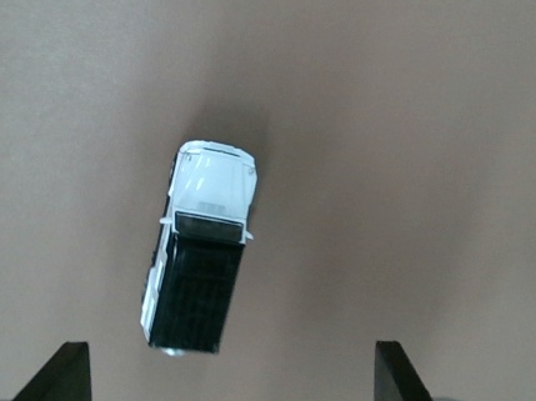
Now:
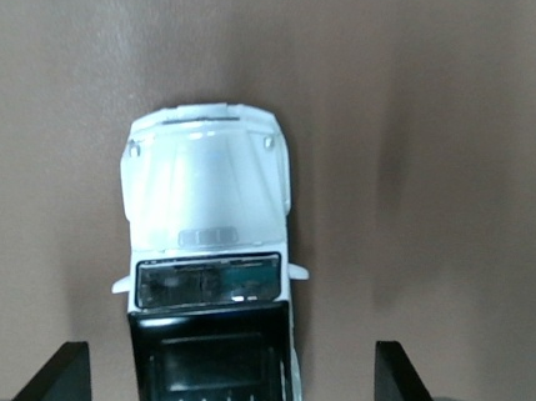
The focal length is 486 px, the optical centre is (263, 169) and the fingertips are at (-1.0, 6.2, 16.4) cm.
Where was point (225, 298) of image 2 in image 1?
[216, 236]
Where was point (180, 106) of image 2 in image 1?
[211, 141]
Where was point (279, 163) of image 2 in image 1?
[252, 182]
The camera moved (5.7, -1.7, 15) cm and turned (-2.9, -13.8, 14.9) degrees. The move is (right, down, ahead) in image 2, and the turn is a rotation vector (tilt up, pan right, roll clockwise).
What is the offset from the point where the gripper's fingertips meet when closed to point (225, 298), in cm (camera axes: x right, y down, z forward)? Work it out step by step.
In image 1: (216, 236)
Lens distortion: small
With the camera's turn undone = (216, 236) rotated by (2.9, 13.8, -14.9) degrees = (348, 206)
Parallax in x = 348 - 225 = 123 px
Pixels from centre = 348 - 263 = 85 px
Depth = (focal length * move right - pixels from centre * move ahead) / parallax = (486 * 5.7 - 85 * 15) / 123 = (2770.2 - 1275) / 123 = 1495.2 / 123 = 12.2 cm
Right of the camera = (x - centre x) * depth / focal length = (225 - 263) * 12.2 / 486 = -1.0 cm
Down from the camera = (y - centre y) * depth / focal length = (298 - 169) * 12.2 / 486 = 3.2 cm
From the fingertips = (right, down, depth) - fingertips = (-1.0, 3.2, 12.2) - (-1.0, 6.2, 16.4) = (0.0, -3.0, -4.2) cm
Would the fingertips close on that exact spot? no
